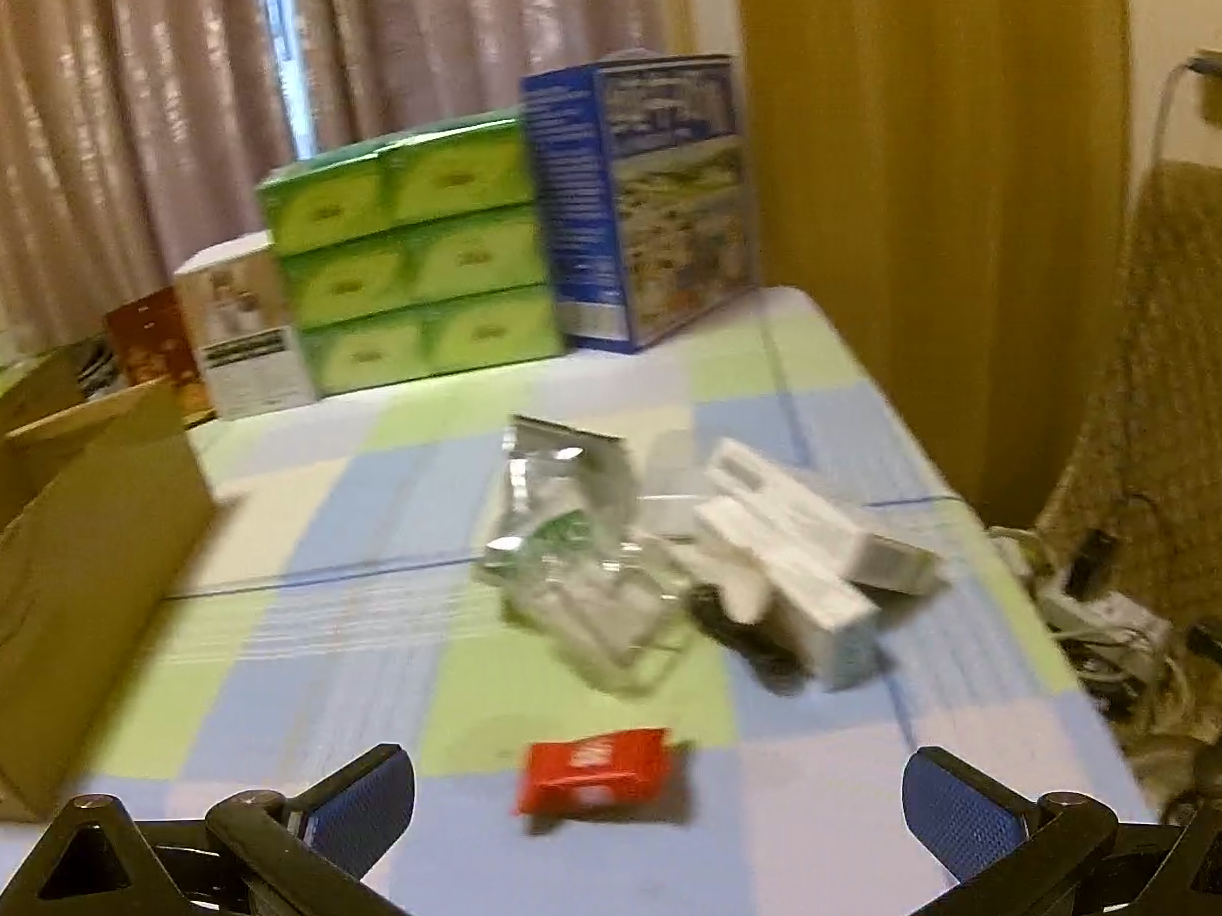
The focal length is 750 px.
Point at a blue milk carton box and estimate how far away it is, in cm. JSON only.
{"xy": [636, 145], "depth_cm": 58.7}
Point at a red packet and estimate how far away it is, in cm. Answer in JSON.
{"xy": [619, 767], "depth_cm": 28.1}
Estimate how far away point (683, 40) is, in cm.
90.8
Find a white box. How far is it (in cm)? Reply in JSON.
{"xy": [836, 533], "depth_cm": 34.1}
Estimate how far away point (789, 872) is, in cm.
26.2
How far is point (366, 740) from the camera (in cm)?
34.1
